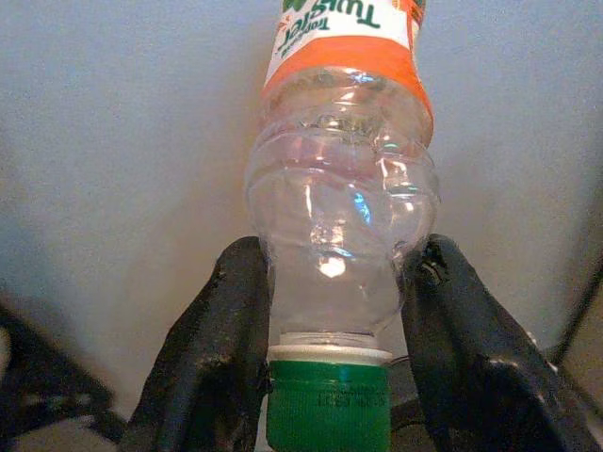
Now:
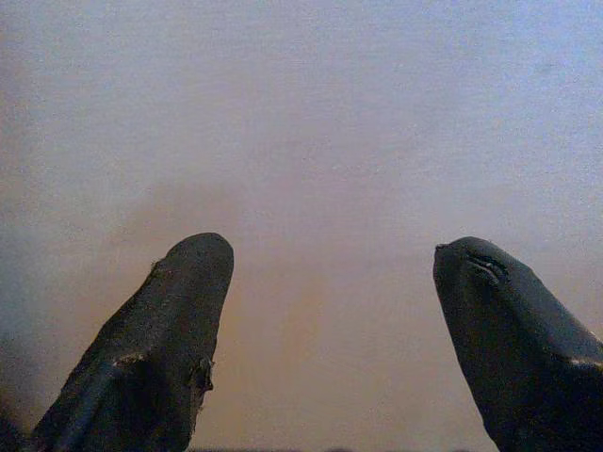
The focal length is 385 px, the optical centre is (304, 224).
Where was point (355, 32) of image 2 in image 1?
[195, 20]
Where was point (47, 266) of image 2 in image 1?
[55, 228]
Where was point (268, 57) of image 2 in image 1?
[147, 50]
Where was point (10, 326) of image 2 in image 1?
[44, 279]
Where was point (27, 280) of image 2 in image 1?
[45, 241]
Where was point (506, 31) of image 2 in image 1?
out of view
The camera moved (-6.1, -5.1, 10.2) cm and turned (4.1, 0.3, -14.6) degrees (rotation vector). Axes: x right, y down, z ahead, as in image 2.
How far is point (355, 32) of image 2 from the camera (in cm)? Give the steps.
Same point in image 1: (195, 20)
Lens distortion: small
Without the rotation = (195, 20) rotated by (-4.1, -0.3, 14.6) degrees = (246, 34)
Shift in x = 246 - 355 = -109 px
Pixels from centre = 246 - 304 = -58 px
Depth = (focal length * move right - pixels from centre * move ahead) / shift = (385 * (-6.1) - (-58) * 10.2) / (-109) = (-2348.5 - (-591.6)) / (-109) = -1756.9 / (-109) = 16.1 cm
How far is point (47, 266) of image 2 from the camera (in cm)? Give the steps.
Same point in image 1: (55, 228)
Lens distortion: small
Without the rotation = (55, 228) rotated by (-4.1, -0.3, 14.6) degrees = (56, 192)
Shift in y = 192 - 266 = -74 px
Pixels from centre = 192 - 224 = -32 px
Depth = (focal length * move down - pixels from centre * move ahead) / shift = (385 * (-5.1) - (-32) * 10.2) / (-74) = (-1963.5 - (-326.4)) / (-74) = -1637.1 / (-74) = 22.1 cm
